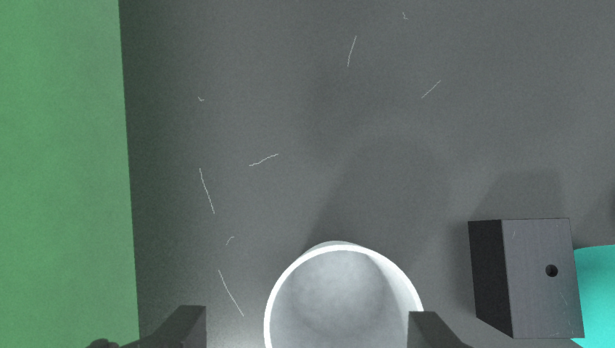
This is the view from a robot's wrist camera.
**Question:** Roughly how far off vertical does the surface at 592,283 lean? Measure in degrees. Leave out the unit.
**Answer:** 3

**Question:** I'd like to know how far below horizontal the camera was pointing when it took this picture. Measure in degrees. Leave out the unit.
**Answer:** 81

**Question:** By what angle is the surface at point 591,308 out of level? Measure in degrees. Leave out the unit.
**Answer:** 87

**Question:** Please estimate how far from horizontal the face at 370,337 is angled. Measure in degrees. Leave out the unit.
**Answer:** 89

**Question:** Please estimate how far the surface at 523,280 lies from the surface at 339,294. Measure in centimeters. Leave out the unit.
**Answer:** 11.3

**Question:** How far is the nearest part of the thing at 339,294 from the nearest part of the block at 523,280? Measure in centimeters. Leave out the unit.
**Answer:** 6.2

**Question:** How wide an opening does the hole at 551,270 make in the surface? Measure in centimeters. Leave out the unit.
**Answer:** 0.7

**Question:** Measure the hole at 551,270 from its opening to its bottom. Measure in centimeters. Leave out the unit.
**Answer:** 0.7

